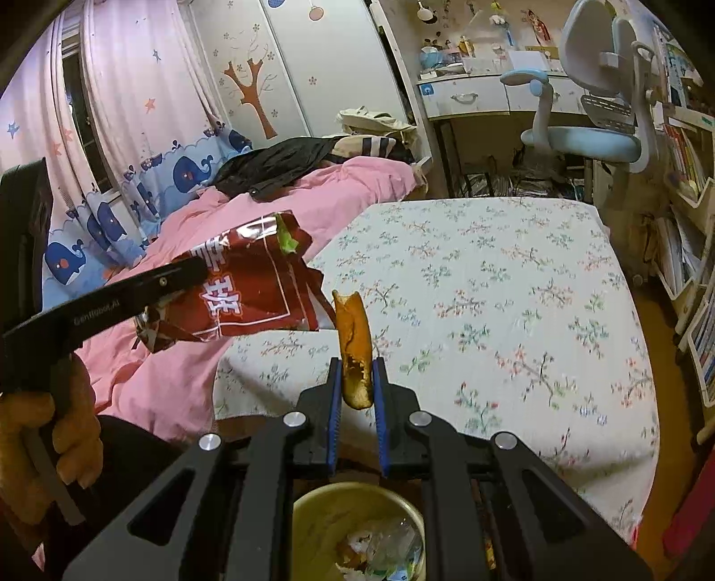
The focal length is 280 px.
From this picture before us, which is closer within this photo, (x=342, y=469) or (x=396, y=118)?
(x=342, y=469)

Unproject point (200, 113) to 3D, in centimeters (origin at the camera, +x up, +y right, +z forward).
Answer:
(112.7, -94.0, 116.7)

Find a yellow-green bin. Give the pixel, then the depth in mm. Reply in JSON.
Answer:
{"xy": [358, 532], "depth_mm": 402}

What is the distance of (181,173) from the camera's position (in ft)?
3.990

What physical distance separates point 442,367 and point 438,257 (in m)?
0.198

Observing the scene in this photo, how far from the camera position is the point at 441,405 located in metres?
0.203

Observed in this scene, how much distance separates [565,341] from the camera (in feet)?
0.656

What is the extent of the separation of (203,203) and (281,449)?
4.903ft

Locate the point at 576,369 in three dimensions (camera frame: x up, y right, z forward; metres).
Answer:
(-0.059, 0.188, 0.173)

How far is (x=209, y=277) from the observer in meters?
0.166

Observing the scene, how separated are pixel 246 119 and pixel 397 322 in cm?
182.9

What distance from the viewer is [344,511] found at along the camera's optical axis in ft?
1.196

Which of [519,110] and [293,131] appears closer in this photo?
[519,110]

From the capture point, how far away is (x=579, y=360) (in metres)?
0.178

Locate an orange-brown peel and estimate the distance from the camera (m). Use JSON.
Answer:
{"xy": [353, 340], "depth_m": 0.123}

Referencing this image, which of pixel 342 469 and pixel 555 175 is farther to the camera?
pixel 555 175

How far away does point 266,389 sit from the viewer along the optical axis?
11.49 inches

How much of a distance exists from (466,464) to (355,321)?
0.086m

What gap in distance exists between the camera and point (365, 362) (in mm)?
113
